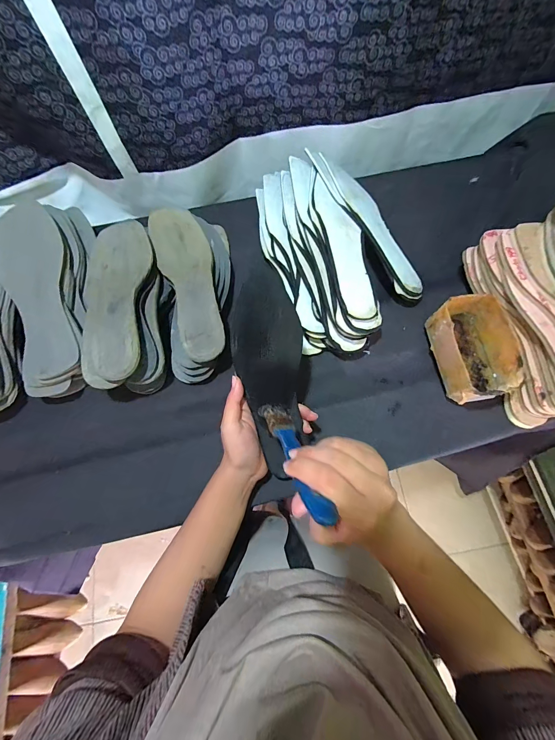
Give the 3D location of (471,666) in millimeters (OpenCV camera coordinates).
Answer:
(161, 246, 250)

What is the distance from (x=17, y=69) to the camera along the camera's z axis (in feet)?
1.352

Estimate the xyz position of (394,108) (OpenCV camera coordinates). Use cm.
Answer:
(23.7, -52.7, 60.9)

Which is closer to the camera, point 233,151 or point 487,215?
point 487,215

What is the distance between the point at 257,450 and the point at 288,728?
7.74 inches

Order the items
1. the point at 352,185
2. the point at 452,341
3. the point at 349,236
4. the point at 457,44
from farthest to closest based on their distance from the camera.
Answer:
1. the point at 457,44
2. the point at 352,185
3. the point at 349,236
4. the point at 452,341

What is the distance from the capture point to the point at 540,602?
2.915 ft

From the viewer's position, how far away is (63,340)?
38.0 cm

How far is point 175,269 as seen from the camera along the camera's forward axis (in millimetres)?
432

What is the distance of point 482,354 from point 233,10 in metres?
0.607

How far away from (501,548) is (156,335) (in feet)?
4.668

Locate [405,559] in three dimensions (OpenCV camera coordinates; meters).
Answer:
(0.111, 0.164, 0.261)

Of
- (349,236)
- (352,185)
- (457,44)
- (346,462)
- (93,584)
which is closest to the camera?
(346,462)

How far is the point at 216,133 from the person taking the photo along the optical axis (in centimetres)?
56.9

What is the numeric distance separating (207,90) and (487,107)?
0.636m

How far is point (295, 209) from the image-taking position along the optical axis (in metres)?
0.424

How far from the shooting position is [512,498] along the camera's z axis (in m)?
0.846

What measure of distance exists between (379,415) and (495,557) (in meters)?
1.190

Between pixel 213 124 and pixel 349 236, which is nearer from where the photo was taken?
pixel 349 236

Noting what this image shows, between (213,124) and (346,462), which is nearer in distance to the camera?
(346,462)

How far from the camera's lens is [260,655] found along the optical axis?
0.673 ft

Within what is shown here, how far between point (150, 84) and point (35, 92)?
0.162 metres

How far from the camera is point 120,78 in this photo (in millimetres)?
449
